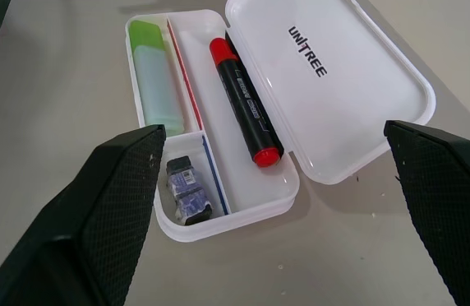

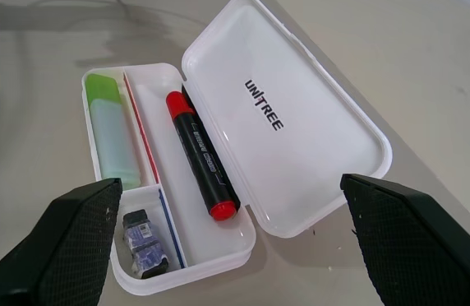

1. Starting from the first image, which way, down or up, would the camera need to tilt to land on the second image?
Up.
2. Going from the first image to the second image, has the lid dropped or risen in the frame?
Dropped.
